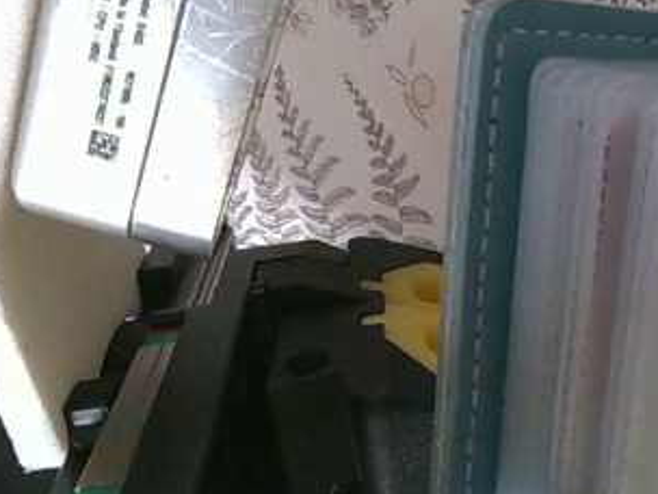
[request] The spot at 475,167 and the spot at 301,310: which of them is farther from the lens?
[reply] the spot at 301,310
[request] Could you figure out which of the spot at 295,163 and the spot at 531,157 is farther away?
[reply] the spot at 295,163
[request] Guess how far the spot at 613,447 is from the lens.
[reply] 3.5 inches
